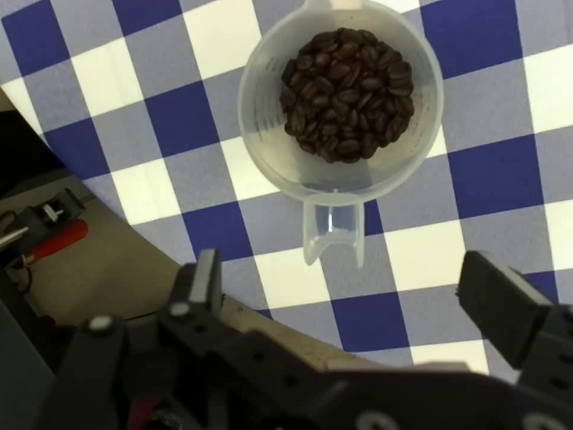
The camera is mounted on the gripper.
The surface at column 502, row 225 lies at roughly 10 inches from the camera.
Along the camera's viewing axis, the surface at column 515, row 92 is 10 inches out.
The offset in depth of the surface at column 201, row 94 relative to the surface at column 188, row 337 is 7 inches.
The surface at column 554, row 193 has a depth from the camera of 10 inches.
